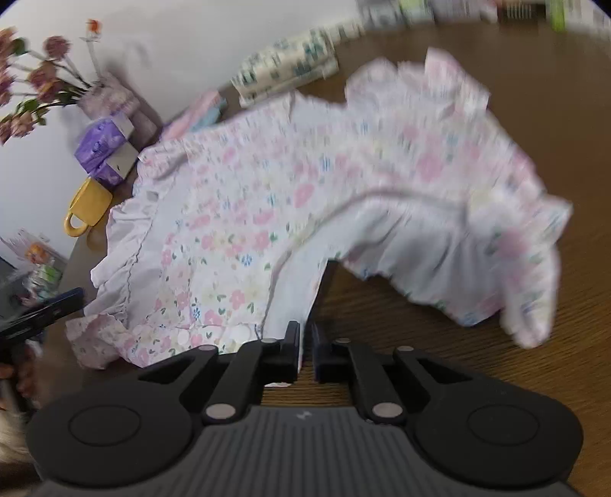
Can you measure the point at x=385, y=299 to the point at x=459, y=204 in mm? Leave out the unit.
73
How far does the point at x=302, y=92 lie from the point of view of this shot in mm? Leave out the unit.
370
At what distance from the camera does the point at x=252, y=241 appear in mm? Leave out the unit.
227
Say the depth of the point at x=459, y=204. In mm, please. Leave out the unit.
147
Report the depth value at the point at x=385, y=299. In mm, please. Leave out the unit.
171
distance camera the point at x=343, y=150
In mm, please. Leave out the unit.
229
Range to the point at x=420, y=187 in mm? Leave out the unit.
169
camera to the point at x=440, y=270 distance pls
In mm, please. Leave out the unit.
141
